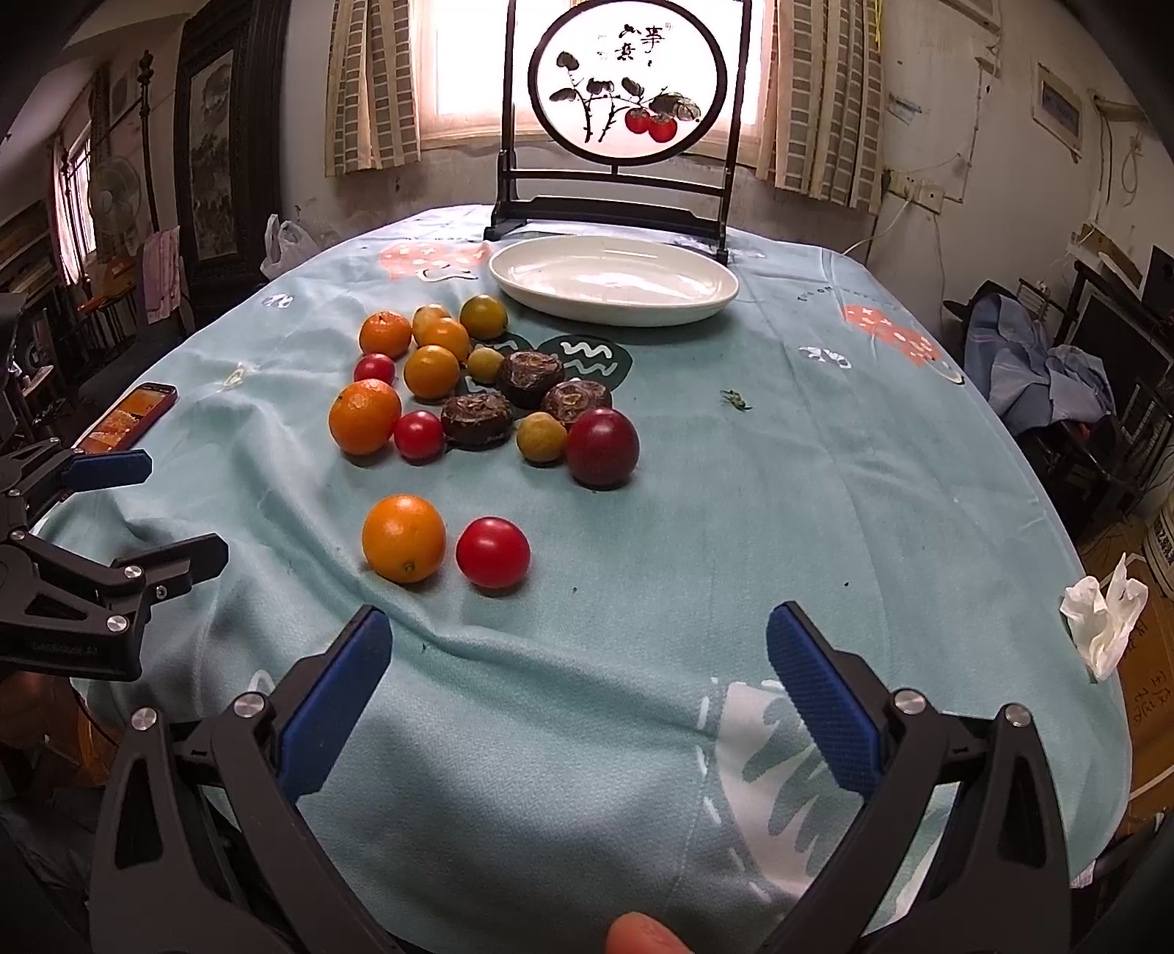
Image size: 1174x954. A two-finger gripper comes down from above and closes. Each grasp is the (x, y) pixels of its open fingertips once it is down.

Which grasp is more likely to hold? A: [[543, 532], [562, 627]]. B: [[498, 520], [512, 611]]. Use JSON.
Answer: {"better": "B", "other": "slips"}

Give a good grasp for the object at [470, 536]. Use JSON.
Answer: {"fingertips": [[462, 610], [507, 517]]}

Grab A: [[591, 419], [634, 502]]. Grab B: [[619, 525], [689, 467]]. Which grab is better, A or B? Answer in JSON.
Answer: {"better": "A", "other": "misses"}

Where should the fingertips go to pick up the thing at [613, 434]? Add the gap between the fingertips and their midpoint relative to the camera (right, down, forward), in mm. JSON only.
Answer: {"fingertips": [[547, 454], [656, 462]], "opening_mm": 58, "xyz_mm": [11, -11, 238]}

